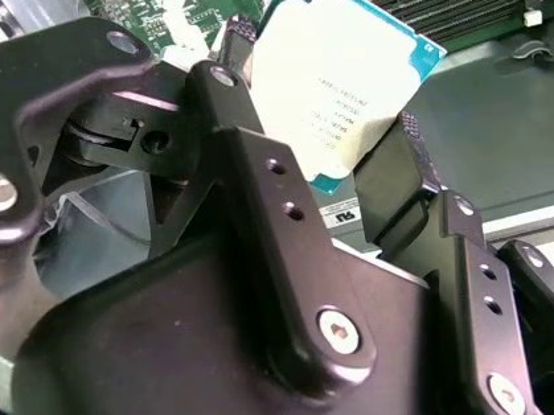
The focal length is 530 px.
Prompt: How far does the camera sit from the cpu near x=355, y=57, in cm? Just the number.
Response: 13.7

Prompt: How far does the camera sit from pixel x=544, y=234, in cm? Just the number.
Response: 21.0

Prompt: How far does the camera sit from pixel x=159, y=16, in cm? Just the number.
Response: 30.7

